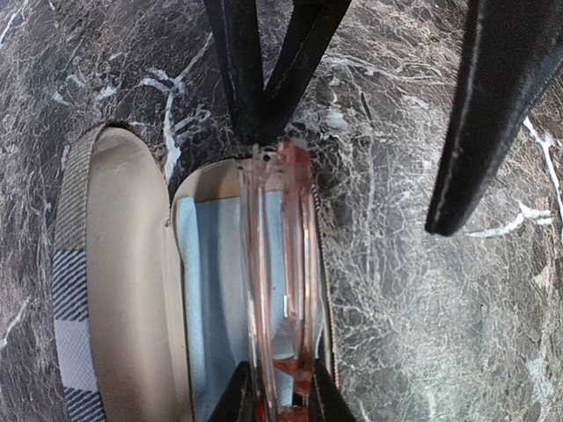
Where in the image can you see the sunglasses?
[280, 291]

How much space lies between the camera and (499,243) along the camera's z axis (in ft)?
0.42

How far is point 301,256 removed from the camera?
84mm

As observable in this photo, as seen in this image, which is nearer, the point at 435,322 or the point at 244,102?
the point at 244,102

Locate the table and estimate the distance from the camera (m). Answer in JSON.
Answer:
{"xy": [422, 291], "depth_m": 0.126}

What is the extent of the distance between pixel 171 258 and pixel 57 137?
12.3 cm

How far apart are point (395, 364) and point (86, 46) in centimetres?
27.7

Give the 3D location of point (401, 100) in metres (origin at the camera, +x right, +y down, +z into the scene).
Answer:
(0.069, -0.061, 0.147)

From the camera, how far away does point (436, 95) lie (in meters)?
0.15

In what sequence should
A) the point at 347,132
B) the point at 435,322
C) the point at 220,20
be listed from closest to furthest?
the point at 220,20, the point at 435,322, the point at 347,132

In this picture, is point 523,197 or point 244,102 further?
point 523,197

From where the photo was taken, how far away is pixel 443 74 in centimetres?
15.0

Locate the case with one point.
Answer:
[115, 265]

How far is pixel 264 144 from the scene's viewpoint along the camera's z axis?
0.323 ft

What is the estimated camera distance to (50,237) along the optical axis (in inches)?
5.45

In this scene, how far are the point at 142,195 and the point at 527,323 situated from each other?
198 millimetres

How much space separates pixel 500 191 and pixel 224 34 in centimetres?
15.6

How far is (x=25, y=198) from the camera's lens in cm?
14.5

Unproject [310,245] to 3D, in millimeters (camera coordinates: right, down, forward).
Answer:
(10, 9, 83)

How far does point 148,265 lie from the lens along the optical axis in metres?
0.10
